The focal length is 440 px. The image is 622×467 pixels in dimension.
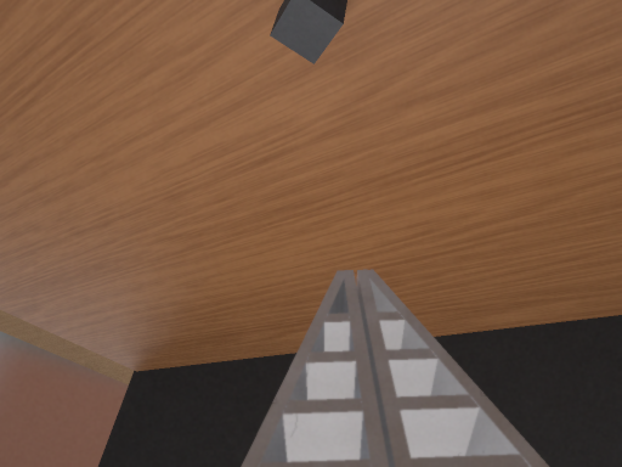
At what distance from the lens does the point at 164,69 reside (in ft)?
1.300

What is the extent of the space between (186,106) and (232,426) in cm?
69.7

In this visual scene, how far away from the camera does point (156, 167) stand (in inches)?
19.83

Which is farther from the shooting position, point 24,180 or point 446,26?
point 24,180

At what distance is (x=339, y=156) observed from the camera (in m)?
0.452

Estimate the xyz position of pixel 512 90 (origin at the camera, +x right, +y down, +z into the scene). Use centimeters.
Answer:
(16.9, -12.0, 36.7)

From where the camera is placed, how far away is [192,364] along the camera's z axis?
3.482 ft

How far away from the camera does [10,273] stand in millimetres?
784

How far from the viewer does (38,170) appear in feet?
1.765

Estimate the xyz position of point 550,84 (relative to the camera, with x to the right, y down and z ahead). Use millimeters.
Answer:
(196, -122, 358)

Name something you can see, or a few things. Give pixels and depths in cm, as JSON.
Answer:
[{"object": "cube", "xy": [309, 26], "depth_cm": 30.6}]

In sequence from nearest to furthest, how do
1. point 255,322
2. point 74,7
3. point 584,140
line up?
point 74,7
point 584,140
point 255,322

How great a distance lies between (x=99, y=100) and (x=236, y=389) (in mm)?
693

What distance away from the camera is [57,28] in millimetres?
377

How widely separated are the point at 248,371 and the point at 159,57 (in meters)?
0.728

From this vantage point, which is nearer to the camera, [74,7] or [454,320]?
[74,7]

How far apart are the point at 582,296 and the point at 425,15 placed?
46.8 cm

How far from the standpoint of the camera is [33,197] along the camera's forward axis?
0.585m
